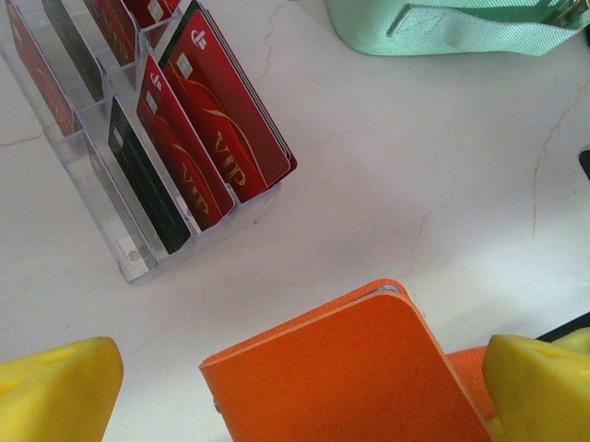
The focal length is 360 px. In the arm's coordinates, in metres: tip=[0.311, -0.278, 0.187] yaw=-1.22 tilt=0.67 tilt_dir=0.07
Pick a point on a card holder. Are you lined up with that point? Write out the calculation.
Card holder: at (359, 378)
Going straight down, the gripper lands at: (300, 354)
Error right in the image ≈ 0.015 m
Error up in the image ≈ -0.006 m
Image right, in the arm's axes = (cos(yaw), sin(yaw)) = (cos(-1.22), sin(-1.22)) = (0.344, -0.939)
Image up, in the arm's axes = (-sin(yaw), cos(yaw)) = (0.939, 0.344)
Move = error right × image right + error up × image up = 0.015 × (0.344, -0.939) + (-0.006) × (0.939, 0.344) = (0.000, -0.016) m
Goal = tip + move = (0.311, -0.278) + (0.000, -0.016) = (0.311, -0.294) m
Length of the move = √(0.000² + (-0.016)²) = 0.016 m
Lined up (within 0.02 m)? 0.016 < 0.02, so yes
